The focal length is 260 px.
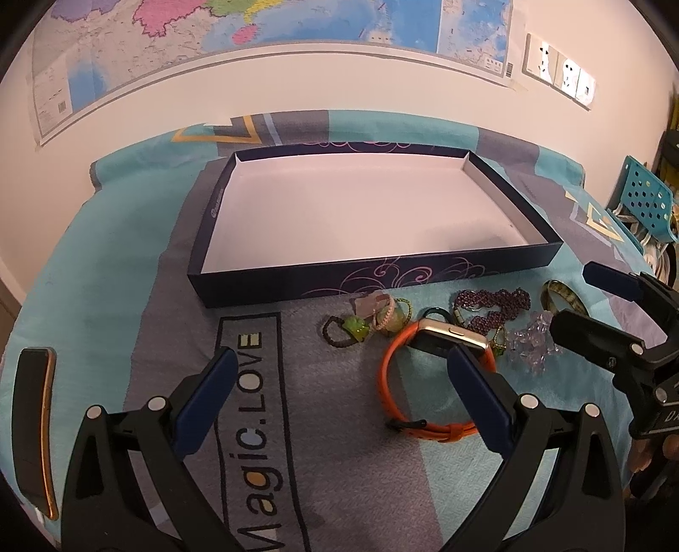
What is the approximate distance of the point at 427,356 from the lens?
0.141 metres

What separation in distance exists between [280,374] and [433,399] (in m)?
0.084

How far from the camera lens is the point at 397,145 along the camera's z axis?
278 mm

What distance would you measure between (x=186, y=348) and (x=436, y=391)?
14.7 centimetres

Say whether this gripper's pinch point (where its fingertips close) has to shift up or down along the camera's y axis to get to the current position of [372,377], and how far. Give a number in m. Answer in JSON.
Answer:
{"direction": "down", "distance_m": 0.021}

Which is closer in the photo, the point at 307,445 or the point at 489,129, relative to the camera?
the point at 307,445

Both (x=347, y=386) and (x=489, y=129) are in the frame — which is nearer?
(x=347, y=386)

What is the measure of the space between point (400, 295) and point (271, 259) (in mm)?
93

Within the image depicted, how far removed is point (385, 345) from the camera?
0.476 ft

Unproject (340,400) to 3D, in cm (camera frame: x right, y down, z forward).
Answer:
(-0.1, 6.5, 12.3)

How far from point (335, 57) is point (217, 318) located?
35.6 cm

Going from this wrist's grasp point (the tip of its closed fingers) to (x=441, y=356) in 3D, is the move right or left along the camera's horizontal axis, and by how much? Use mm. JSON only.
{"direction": "right", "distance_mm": 57}

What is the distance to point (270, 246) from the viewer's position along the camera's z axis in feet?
0.627

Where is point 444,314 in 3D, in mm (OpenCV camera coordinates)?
(67, 26, 159)

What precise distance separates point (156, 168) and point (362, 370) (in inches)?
16.40

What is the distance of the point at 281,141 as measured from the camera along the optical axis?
1.114 ft

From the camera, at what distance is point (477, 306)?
0.538 feet

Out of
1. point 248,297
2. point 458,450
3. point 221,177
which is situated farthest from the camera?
point 221,177

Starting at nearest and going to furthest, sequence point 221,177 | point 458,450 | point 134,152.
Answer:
point 458,450
point 221,177
point 134,152

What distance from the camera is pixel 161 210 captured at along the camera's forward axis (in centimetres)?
22.8

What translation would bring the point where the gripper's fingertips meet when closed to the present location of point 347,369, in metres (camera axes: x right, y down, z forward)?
(0.003, 0.017, 0.004)

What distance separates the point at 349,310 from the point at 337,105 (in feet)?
1.042

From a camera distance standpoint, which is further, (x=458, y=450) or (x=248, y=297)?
(x=248, y=297)

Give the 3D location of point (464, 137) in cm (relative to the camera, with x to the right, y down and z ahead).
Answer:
(20.4, -22.6, 35.6)

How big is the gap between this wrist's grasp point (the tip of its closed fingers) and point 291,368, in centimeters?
3.2

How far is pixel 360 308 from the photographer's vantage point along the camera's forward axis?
0.156 meters

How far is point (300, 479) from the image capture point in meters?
0.093
